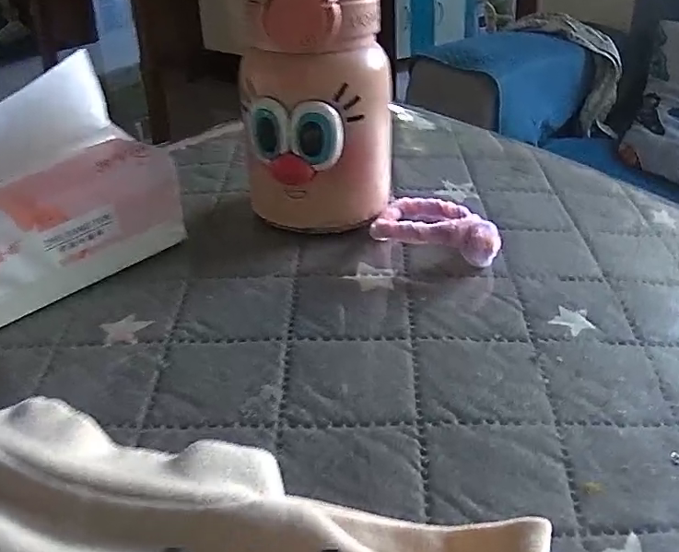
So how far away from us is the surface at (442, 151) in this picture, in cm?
roughly 49.2 cm

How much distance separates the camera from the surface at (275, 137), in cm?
roughly 35.0 cm

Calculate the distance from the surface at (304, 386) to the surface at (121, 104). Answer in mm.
roughly 2991 mm

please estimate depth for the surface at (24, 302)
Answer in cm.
roughly 31.2 cm

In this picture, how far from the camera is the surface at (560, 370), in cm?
roughly 28.5 cm

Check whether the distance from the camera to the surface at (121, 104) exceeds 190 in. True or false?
false

